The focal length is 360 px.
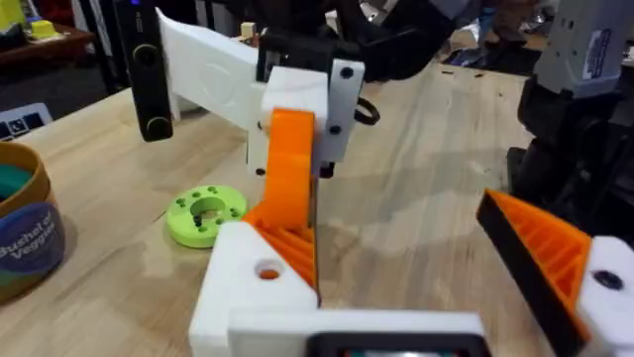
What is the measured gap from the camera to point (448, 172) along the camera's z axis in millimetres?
512

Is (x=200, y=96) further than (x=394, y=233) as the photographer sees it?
No

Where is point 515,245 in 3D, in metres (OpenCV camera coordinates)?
(0.086, 0.027, 0.154)

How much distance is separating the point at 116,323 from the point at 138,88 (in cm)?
19.8

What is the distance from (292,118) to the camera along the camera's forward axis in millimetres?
157

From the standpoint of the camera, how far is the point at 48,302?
0.322m

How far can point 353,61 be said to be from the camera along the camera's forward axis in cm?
20.0

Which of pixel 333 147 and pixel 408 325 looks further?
pixel 333 147

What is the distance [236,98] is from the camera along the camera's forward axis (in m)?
0.251

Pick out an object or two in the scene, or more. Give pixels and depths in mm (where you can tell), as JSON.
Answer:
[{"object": "green disc", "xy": [206, 214], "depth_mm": 417}, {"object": "white holder", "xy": [260, 278]}]

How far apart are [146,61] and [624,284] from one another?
0.985ft

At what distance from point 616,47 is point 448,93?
0.412 metres

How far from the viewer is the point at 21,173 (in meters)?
0.350

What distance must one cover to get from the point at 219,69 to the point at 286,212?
0.145 metres

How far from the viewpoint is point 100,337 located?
29.7 centimetres

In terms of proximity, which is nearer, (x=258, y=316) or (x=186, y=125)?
(x=258, y=316)

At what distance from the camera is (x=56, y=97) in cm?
276.4

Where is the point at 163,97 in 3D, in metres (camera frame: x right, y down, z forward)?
(-0.119, -0.067, 0.287)
